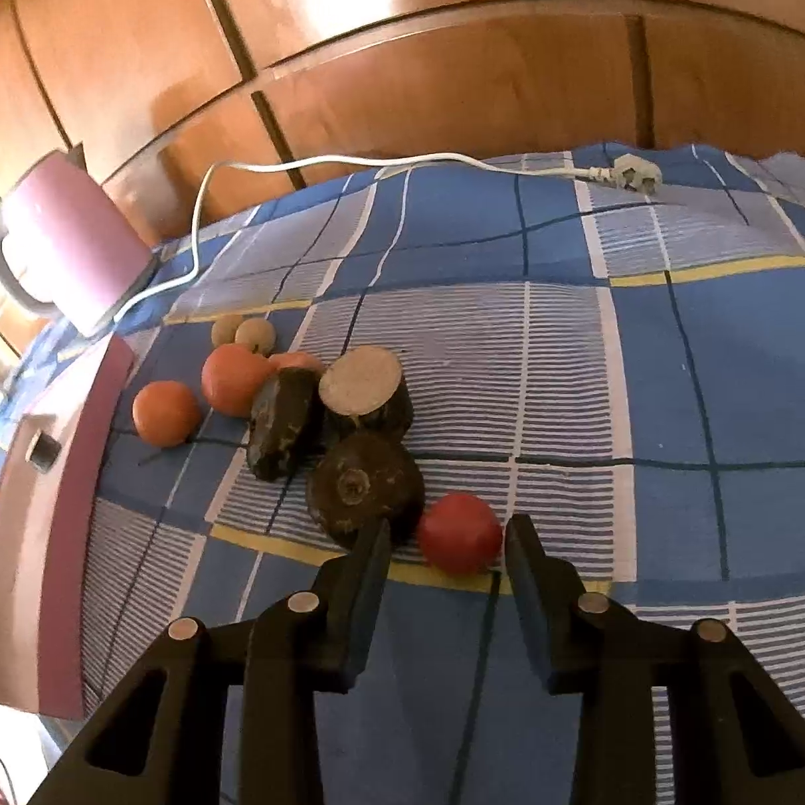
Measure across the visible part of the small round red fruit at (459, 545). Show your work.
True size ≈ 2.5 cm
Opposite edges: (459, 492), (459, 576)
Size in pixels = 576 - 492 = 84 px
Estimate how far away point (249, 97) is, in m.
0.30
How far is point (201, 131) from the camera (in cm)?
33.4
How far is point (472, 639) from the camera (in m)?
0.11
